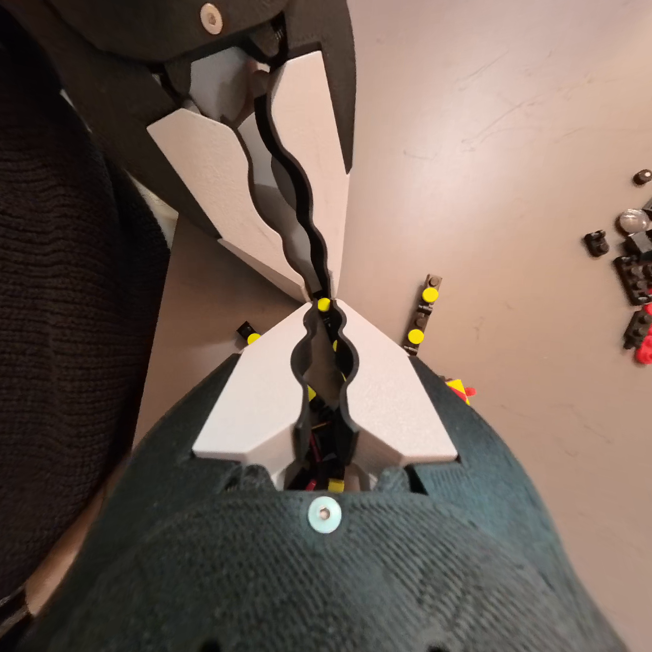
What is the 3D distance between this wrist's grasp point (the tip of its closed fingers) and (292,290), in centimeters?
2.0

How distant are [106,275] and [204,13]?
0.13 metres

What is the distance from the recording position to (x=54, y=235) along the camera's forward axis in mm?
138

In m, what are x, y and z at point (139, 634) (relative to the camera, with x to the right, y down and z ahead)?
(-0.026, 0.042, 0.038)

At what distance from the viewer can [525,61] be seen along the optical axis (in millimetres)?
175

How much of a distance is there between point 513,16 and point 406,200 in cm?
14.4

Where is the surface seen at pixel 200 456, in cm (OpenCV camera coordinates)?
(-2.9, 3.0, 6.4)

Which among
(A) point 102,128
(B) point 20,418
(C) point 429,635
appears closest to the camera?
(C) point 429,635

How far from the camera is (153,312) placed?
17.4cm

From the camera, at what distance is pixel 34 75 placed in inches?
5.50

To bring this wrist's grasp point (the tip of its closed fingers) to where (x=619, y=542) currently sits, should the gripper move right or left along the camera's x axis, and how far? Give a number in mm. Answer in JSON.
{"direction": "right", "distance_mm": 152}

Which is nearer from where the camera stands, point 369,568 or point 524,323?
point 369,568

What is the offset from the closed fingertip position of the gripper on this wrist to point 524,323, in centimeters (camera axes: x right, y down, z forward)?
(11.4, 1.3, 0.5)

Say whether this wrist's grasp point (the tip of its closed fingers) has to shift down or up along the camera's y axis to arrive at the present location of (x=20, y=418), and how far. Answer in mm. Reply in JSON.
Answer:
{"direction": "down", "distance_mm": 58}

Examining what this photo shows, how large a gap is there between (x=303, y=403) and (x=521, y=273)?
15.7 cm

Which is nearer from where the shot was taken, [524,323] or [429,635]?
[429,635]

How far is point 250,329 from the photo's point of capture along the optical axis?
0.16m

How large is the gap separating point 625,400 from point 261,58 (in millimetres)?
235

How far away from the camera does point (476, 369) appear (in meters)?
0.16

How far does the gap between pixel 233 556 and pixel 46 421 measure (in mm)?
156

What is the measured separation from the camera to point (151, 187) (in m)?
0.10

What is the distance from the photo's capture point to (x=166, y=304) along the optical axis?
0.17m

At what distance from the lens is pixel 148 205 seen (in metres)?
0.20

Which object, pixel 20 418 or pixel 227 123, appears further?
pixel 20 418

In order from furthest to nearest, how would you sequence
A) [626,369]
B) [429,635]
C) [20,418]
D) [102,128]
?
1. [626,369]
2. [20,418]
3. [102,128]
4. [429,635]

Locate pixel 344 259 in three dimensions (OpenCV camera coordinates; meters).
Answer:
(0.011, -0.041, 0.167)

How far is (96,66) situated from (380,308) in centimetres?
14.3
